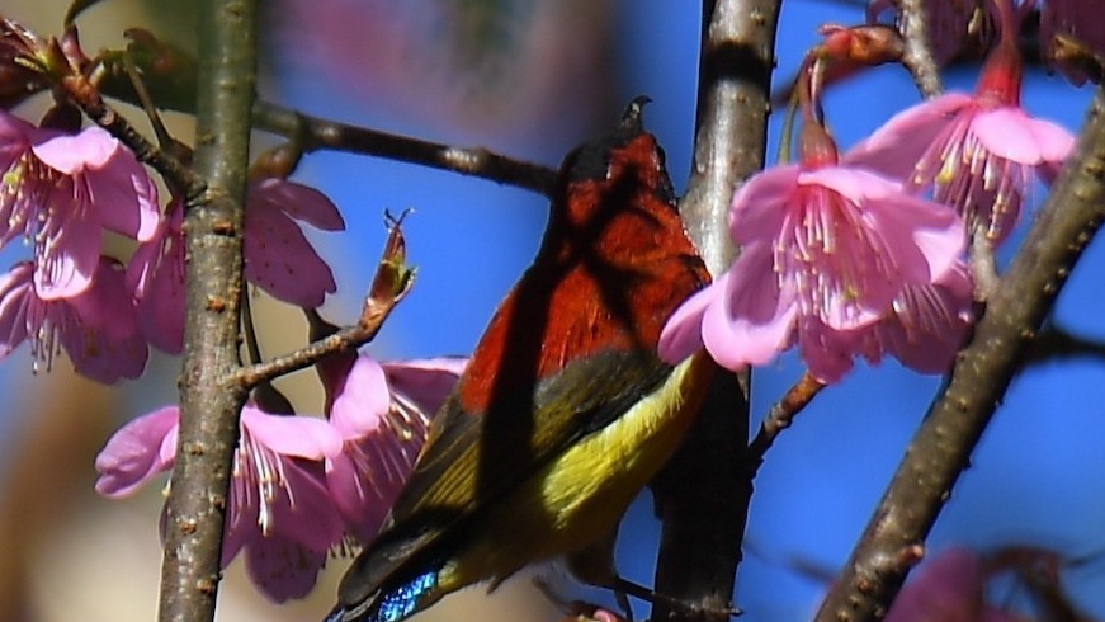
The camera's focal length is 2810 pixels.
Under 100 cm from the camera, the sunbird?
yes
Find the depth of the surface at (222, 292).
28.1 cm
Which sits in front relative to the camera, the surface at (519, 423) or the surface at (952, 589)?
the surface at (952, 589)
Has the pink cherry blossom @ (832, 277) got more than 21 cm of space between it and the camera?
yes
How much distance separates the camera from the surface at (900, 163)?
29.6 cm
